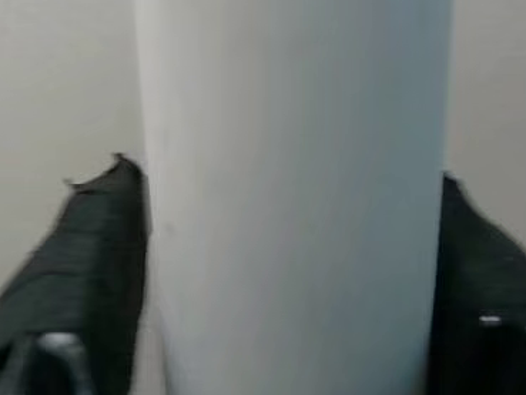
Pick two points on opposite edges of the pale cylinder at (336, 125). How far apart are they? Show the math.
Physical size ~ 3.3 cm
Endpoints: (144, 125), (442, 125)
Size in the image = 442 - 144 = 298 px
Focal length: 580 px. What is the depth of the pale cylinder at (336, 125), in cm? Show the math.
Distance = focal length * physical size / size in the image = 580 * 3.3 / 298 = 6.4 cm
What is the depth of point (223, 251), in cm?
6.2
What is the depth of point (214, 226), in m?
0.062
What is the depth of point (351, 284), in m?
0.061
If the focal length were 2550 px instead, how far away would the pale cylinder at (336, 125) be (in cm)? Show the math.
Distance = focal length * physical size / size in the image = 2550 * 3.3 / 298 = 28.2 cm
